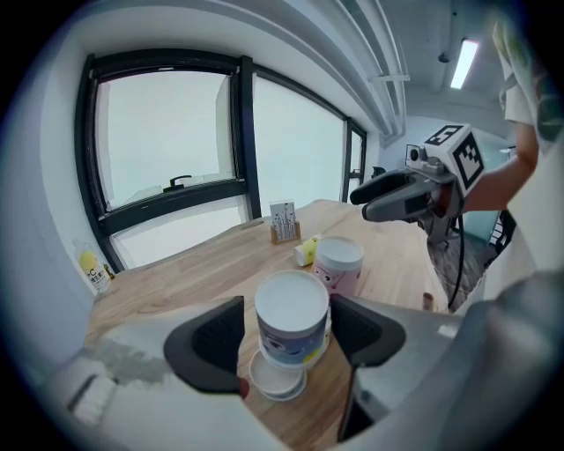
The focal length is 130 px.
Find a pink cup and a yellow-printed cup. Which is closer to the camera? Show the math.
Pink cup: pixel (337, 263), depth ≈ 12.5 cm
Yellow-printed cup: pixel (304, 253), depth ≈ 32.8 cm
Compare the depths: 12.5 < 32.8
Answer: pink cup
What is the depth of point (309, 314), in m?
0.07
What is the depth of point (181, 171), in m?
0.60
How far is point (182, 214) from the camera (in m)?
0.65
